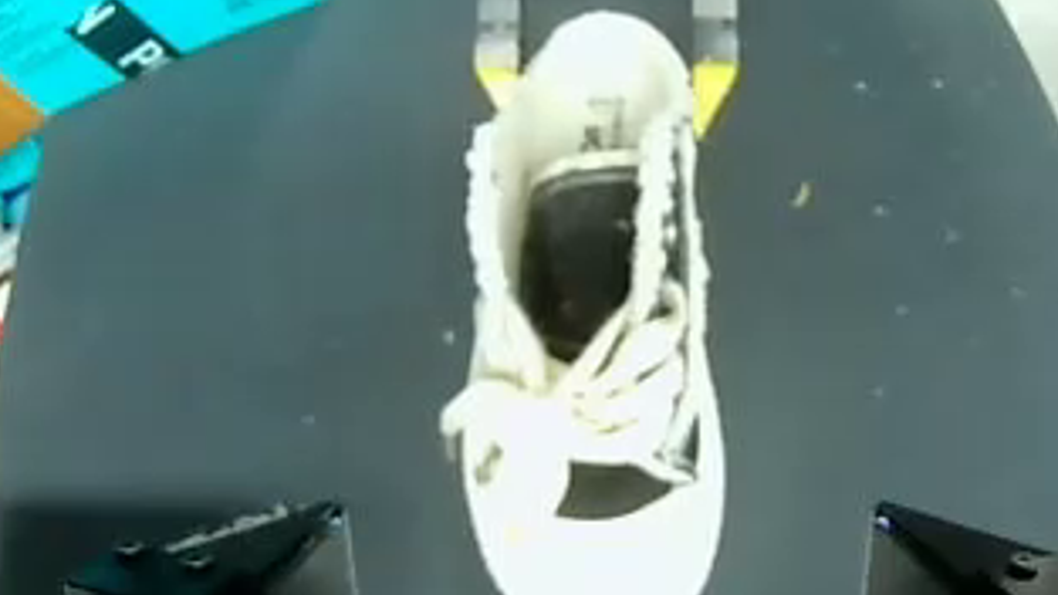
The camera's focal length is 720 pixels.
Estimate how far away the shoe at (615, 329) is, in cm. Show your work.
Actual span ≈ 7.5 cm
Endpoints: (474, 342), (706, 321)
Span in pixels = sqrt((706 - 474)^2 + (342 - 321)^2) = 233 px
Depth = focal length * actual span / span in pixels = 720 * 7.5 / 233 = 23.2 cm
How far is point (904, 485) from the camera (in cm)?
26.5
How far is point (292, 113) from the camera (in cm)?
39.1
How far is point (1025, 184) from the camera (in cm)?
30.6
